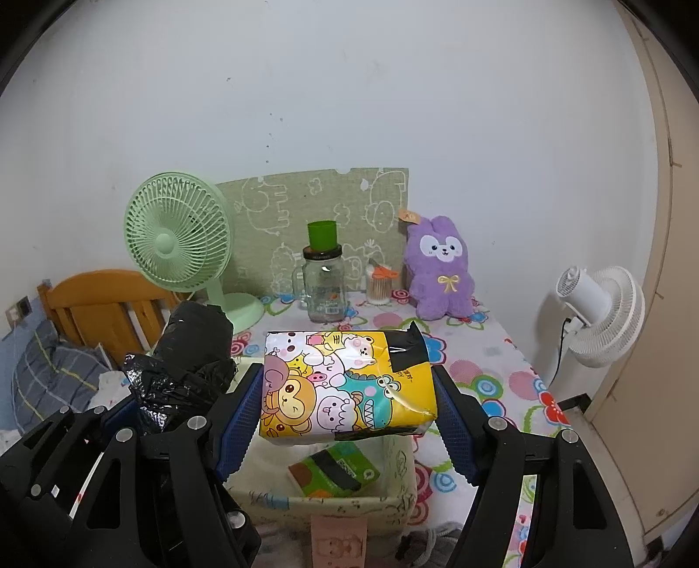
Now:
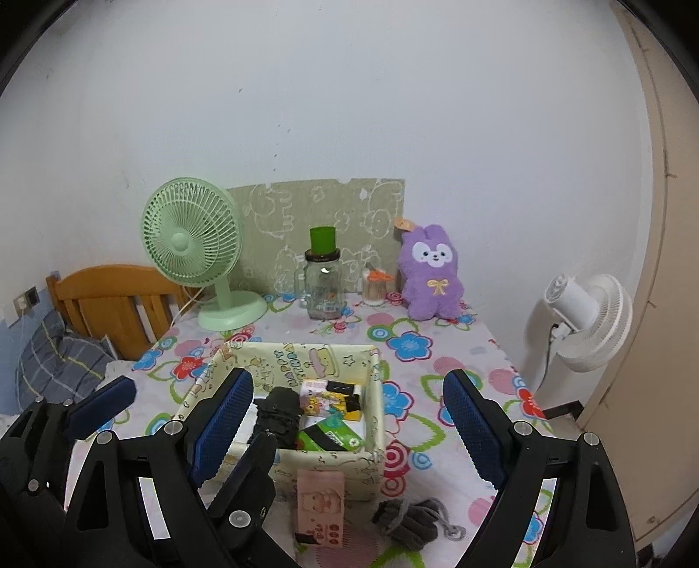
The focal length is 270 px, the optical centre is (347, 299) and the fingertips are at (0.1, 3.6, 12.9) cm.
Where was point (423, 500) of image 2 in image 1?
[450, 530]
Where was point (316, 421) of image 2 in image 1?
[326, 446]
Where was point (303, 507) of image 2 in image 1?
[319, 551]
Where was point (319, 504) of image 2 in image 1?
[337, 549]
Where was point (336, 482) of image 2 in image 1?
[358, 527]
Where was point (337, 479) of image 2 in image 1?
[358, 525]
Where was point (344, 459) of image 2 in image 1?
[369, 508]
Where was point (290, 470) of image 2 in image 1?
[302, 515]
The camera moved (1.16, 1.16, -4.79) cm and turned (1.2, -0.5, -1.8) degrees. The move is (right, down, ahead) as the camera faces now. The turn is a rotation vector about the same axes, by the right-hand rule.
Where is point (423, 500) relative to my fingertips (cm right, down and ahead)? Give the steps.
Same point in image 1: (450, 530)
Lens distortion: too large to triangulate
Depth by eye ≈ 19.4 cm
Right of the camera ≈ 7.2 cm
Down from the camera ≈ 19.0 cm
From the fingertips = (right, down, depth) - fingertips = (7.2, 19.0, 19.4) - (0.1, 3.6, 12.9) = (7.1, 15.4, 6.5) cm
Between the fingers? no
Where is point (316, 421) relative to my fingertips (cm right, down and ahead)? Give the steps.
Same point in image 1: (326, 446)
Lens distortion: too large to triangulate
Depth by eye ≈ 31.1 cm
Right of the camera ≈ -3.9 cm
Down from the camera ≈ 15.2 cm
From the fingertips = (right, down, depth) - fingertips = (-3.9, 15.2, 31.1) - (0.1, 3.6, 12.9) = (-4.0, 11.6, 18.2) cm
Between the fingers? no
